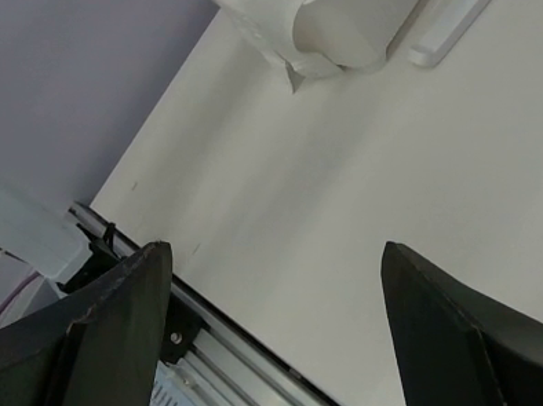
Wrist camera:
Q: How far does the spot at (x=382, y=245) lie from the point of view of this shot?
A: 0.567 m
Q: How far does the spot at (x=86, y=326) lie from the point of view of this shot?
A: 0.087 m
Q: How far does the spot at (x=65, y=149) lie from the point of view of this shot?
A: 0.896 m
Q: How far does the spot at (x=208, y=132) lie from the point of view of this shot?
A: 0.811 m
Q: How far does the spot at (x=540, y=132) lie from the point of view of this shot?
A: 0.518 m
